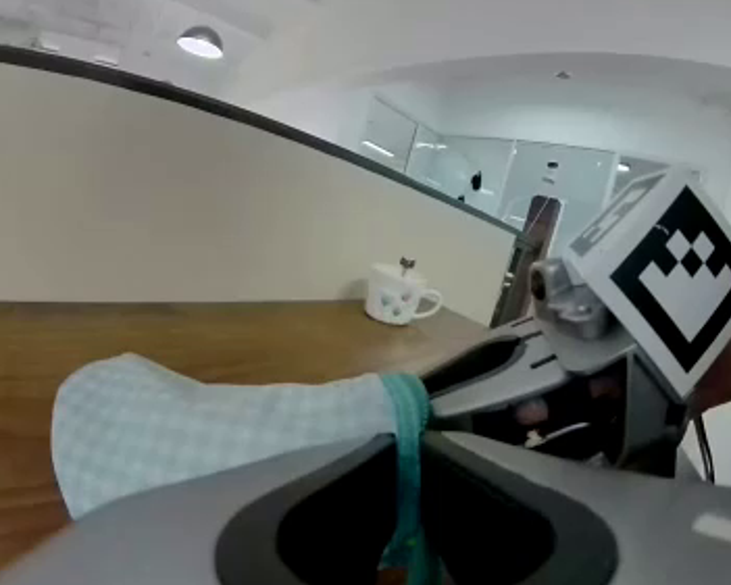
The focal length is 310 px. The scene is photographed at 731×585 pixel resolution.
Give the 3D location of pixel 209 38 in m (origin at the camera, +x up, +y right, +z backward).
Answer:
(2.752, -1.814, -2.762)

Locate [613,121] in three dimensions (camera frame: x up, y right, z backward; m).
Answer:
(2.037, 2.860, -2.716)

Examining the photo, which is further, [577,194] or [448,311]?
[577,194]

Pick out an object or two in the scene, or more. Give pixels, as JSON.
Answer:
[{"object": "teal zip", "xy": [409, 463]}]

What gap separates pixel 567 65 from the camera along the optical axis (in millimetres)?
1613

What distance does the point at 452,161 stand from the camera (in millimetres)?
4417

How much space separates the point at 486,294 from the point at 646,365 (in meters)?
1.051

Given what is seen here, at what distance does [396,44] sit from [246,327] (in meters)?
3.391

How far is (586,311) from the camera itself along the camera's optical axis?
113 millimetres

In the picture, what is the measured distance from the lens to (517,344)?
0.160m

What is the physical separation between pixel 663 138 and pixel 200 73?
6.422 meters

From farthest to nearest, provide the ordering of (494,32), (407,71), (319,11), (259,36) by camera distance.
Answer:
1. (259,36)
2. (319,11)
3. (407,71)
4. (494,32)

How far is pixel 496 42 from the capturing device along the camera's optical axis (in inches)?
73.94

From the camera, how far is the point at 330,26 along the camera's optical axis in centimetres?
322.8

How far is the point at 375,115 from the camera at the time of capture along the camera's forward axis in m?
3.912

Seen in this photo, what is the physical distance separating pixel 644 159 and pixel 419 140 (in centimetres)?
312.7

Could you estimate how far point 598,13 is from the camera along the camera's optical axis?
125.4cm

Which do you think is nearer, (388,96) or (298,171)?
(298,171)
